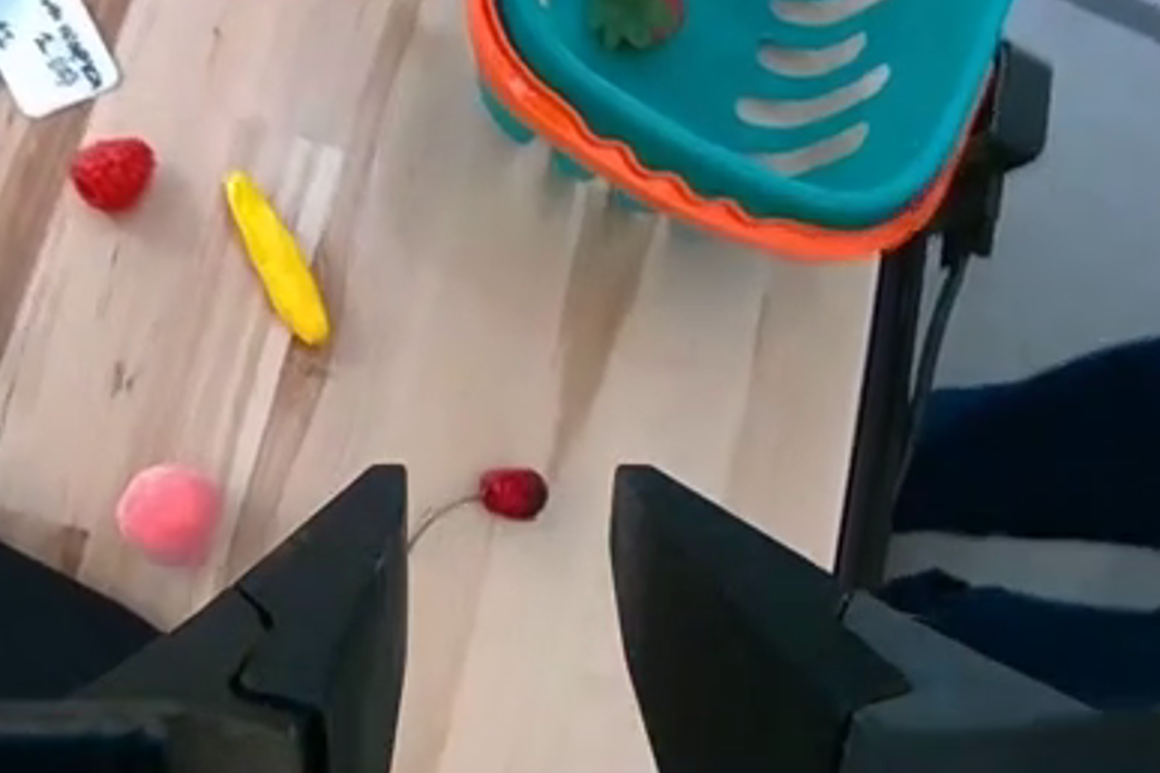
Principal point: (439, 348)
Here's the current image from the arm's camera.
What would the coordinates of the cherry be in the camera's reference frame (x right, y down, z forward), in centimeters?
(2.5, 5.1, 34.2)

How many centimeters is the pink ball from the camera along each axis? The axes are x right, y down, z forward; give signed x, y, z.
(-8.4, 5.0, 30.4)

